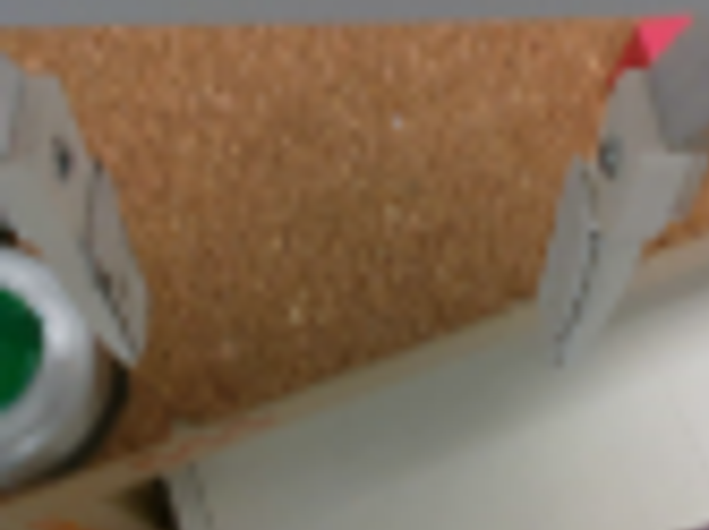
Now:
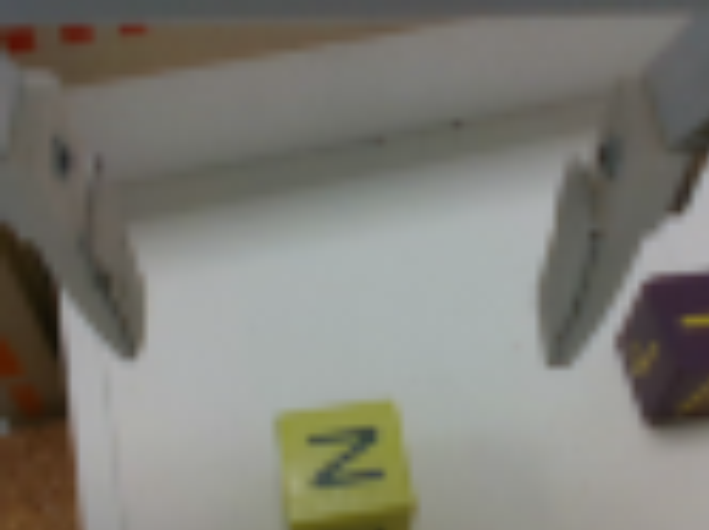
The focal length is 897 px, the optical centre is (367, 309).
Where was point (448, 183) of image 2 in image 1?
[509, 399]
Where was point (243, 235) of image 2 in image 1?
[341, 478]
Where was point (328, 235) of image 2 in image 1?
[415, 468]
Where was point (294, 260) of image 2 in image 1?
[390, 500]
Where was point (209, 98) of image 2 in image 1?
hidden
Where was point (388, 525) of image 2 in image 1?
out of view
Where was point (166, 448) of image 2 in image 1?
out of view
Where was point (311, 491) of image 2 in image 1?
out of view
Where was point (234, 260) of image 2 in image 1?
[339, 506]
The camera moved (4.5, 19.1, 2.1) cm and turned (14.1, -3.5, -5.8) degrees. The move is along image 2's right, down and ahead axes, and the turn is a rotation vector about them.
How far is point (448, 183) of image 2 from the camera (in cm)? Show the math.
In image 1: (509, 399)
Lens distortion: small
With the camera's turn undone = (509, 399) rotated by (-14.1, 3.5, 5.8) degrees = (554, 653)
Shift in y = 653 - 183 = 470 px
Pixels from centre = 653 - 309 = 344 px
Depth = (focal length * move down - pixels from centre * move ahead) / shift = (897 * 19.1 - 344 * 2.1) / 470 = (17132.7 - 722.4) / 470 = 16410.3 / 470 = 34.9 cm
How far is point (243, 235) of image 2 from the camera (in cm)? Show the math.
In image 1: (341, 478)
Lens distortion: small
With the camera's turn undone = (341, 478) rotated by (-14.1, 3.5, 5.8) degrees = (366, 721)
Shift in y = 721 - 235 = 486 px
Pixels from centre = 721 - 309 = 412 px
Depth = (focal length * move down - pixels from centre * move ahead) / shift = (897 * 19.1 - 412 * 2.1) / 486 = (17132.7 - 865.2) / 486 = 16267.5 / 486 = 33.5 cm
